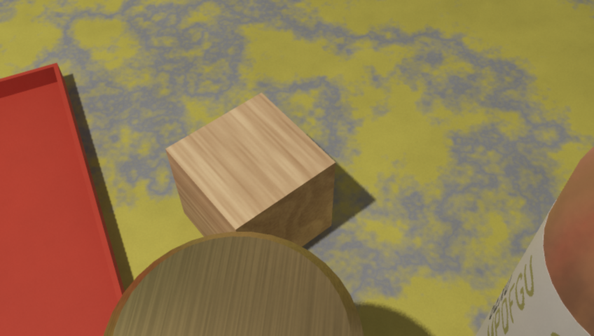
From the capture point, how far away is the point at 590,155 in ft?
0.548

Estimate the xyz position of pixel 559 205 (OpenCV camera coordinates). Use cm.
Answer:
(7.1, 1.0, 16.9)

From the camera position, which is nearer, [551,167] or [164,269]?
[164,269]

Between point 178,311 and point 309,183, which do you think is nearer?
point 178,311

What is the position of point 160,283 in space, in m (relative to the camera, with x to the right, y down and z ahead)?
(-0.040, 0.034, 0.182)

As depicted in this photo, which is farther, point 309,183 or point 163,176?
point 163,176

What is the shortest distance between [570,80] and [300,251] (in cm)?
26.4

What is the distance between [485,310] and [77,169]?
223 mm

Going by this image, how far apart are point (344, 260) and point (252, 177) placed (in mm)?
70

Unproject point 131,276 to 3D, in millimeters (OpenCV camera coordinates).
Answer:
(-81, 53, 304)

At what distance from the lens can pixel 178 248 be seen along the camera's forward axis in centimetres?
19.1

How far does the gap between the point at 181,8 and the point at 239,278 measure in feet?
0.934

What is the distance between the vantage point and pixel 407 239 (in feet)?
1.034

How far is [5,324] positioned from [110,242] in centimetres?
5.9

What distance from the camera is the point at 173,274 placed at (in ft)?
0.602

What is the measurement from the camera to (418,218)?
0.322 meters

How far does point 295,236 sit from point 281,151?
0.046 metres

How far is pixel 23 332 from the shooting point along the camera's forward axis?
285 millimetres

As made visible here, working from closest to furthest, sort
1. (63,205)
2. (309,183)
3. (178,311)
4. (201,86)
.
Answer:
(178,311) → (309,183) → (63,205) → (201,86)

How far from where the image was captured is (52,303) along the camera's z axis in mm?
293

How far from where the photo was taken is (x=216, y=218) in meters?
0.274

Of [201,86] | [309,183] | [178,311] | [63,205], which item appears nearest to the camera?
[178,311]

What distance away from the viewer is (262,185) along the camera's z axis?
10.61 inches
